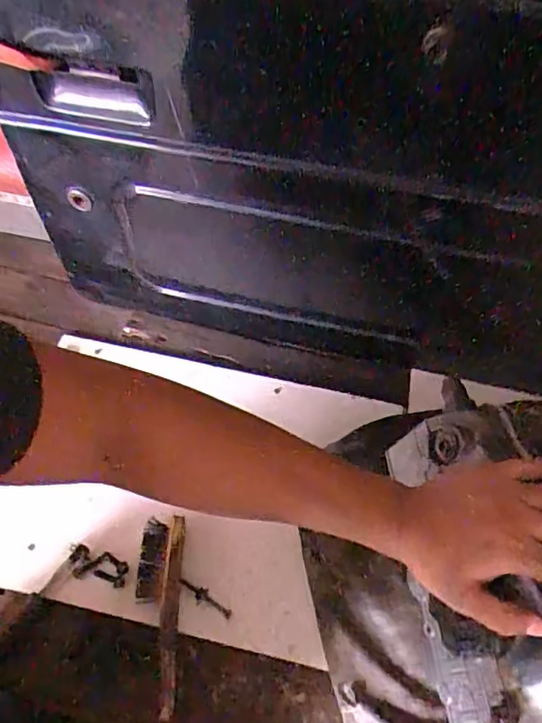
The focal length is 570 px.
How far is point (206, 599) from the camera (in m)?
0.676
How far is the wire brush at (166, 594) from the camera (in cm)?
66.5
